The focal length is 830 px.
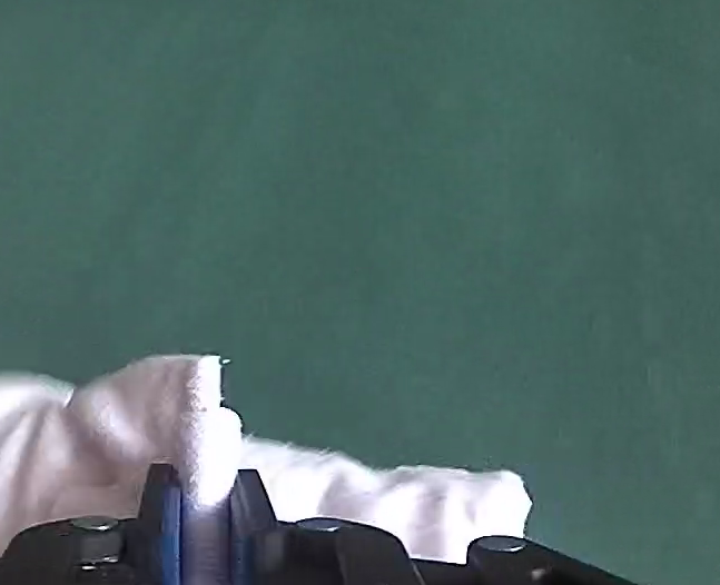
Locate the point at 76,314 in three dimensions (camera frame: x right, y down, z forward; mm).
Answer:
(-110, 8, 311)

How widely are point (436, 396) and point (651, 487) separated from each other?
0.220 ft

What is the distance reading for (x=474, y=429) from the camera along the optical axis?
0.721 feet

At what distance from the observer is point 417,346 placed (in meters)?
0.244

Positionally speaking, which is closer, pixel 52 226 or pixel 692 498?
pixel 692 498

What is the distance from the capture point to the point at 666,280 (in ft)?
0.740

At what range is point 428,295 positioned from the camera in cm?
25.4

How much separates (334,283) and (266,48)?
0.515ft

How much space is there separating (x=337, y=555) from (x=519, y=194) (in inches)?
7.43

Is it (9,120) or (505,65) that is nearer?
(505,65)

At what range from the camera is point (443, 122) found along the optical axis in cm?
30.0

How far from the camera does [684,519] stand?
0.183 meters

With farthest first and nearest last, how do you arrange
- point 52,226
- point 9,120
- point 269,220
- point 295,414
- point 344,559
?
1. point 9,120
2. point 52,226
3. point 269,220
4. point 295,414
5. point 344,559

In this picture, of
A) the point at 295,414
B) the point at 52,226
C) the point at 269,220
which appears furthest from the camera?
the point at 52,226

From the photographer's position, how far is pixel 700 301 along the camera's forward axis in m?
0.217

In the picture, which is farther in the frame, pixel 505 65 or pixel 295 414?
pixel 505 65

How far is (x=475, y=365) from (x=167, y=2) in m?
0.321

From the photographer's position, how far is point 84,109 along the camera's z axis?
0.410 metres

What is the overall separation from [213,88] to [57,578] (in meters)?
0.322

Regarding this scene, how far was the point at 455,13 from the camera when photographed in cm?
34.0

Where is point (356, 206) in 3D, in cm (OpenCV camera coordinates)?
(-0.1, -3.0, 29.0)

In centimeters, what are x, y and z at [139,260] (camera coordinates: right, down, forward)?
(-8.5, -1.3, 31.6)

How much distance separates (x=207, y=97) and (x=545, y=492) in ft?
0.813
